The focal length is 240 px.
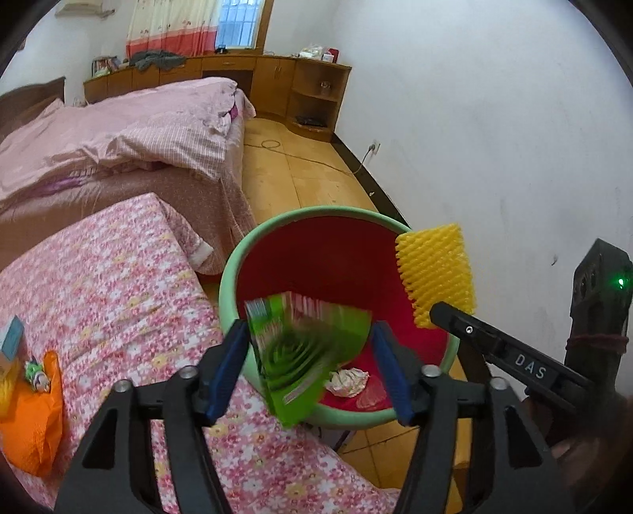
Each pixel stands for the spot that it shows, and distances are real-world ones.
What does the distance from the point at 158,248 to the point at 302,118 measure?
254.3 centimetres

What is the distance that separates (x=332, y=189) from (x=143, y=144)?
1.219 metres

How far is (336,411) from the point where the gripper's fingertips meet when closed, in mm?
71

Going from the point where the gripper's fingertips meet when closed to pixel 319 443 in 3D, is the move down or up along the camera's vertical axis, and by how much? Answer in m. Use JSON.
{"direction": "down", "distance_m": 0.095}

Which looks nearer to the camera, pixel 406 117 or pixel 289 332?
pixel 289 332

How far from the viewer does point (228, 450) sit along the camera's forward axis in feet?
0.394

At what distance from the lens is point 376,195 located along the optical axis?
1.479 metres

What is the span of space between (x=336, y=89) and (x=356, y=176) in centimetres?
103.6

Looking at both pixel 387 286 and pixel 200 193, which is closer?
pixel 387 286

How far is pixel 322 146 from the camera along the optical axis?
2090 millimetres

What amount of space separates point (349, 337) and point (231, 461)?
122 mm

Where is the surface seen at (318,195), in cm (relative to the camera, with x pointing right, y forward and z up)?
(2.8, 144.3, 40.5)

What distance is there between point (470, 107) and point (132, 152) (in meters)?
1.200

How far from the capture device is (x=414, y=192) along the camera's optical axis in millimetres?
1143

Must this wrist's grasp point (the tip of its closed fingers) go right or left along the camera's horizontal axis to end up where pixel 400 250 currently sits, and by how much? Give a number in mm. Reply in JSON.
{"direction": "right", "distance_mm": 71}

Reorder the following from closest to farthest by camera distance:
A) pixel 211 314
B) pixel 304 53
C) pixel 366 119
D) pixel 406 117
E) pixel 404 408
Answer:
pixel 404 408, pixel 211 314, pixel 406 117, pixel 366 119, pixel 304 53

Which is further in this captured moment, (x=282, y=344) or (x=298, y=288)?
(x=298, y=288)

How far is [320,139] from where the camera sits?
2172 mm

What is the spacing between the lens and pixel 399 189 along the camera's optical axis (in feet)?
4.132

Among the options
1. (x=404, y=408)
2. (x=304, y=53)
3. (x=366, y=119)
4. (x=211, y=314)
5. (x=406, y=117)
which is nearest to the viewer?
(x=404, y=408)

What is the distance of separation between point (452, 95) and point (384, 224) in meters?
1.002

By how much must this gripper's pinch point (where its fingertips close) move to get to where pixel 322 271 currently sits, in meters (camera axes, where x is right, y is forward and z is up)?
(0.013, 0.211, 0.021)

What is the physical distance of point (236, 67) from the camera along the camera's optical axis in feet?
6.479

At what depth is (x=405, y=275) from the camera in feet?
0.617

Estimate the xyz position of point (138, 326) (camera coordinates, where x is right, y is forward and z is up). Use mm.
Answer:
(-150, 163, -56)

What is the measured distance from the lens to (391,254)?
310 millimetres

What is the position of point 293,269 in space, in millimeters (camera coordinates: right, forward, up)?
(-26, 314, -9)
